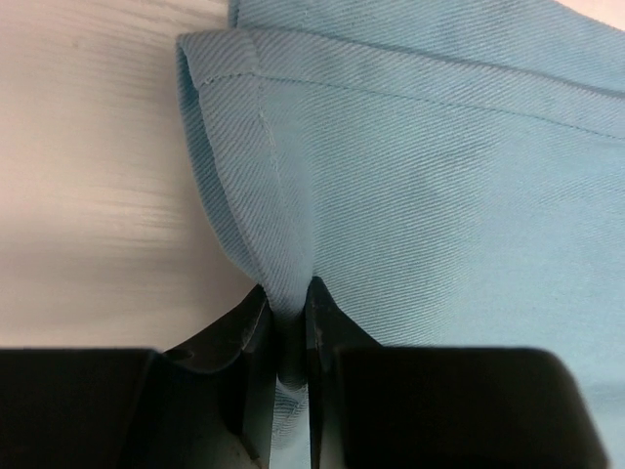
[request] How far does the camera sit from the trousers @ column 439, row 176?
[1] 14 centimeters
[2] 21 centimeters
[3] 30 centimeters
[reply] [1] 14 centimeters
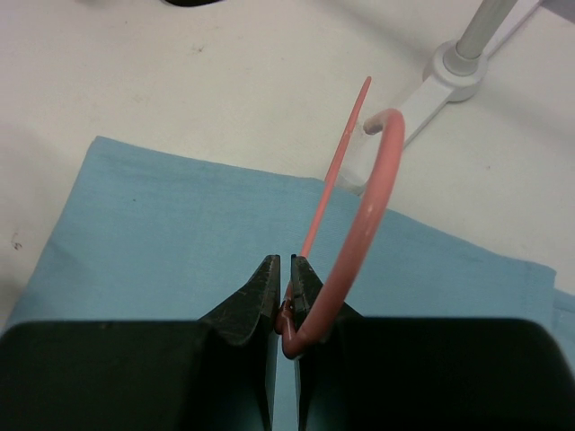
[request] How far does the camera sit from the point at column 368, row 67?
[1] 39 centimeters
[2] 10 centimeters
[3] 75 centimeters
[4] 20 centimeters
[reply] [1] 39 centimeters
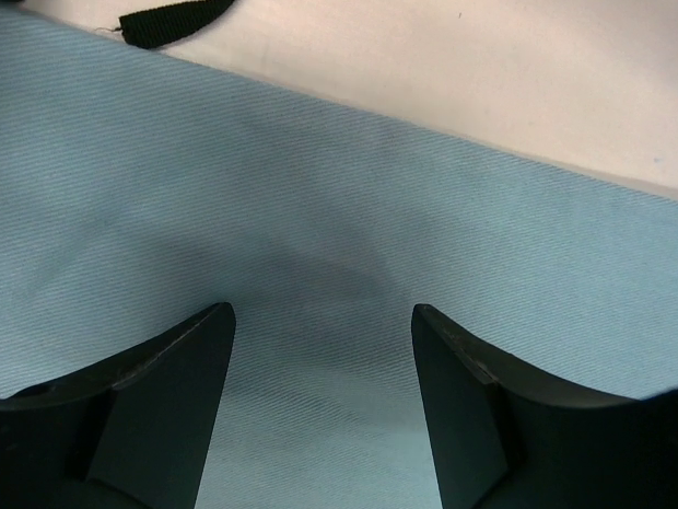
[request] How far does the camera sit from the black strap @ column 173, row 20?
[1] 13 centimeters
[2] 3 centimeters
[3] 6 centimeters
[reply] [1] 13 centimeters
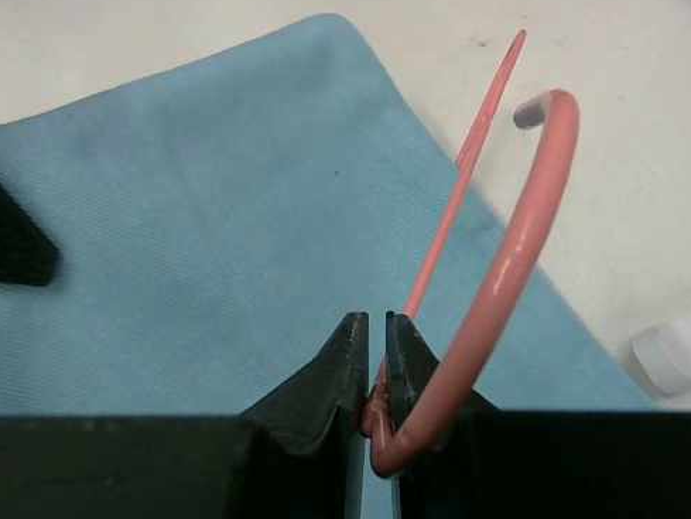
[request] How far does the camera sit from the point at column 424, row 84?
[1] 35 centimeters
[2] 69 centimeters
[3] 137 centimeters
[reply] [1] 35 centimeters
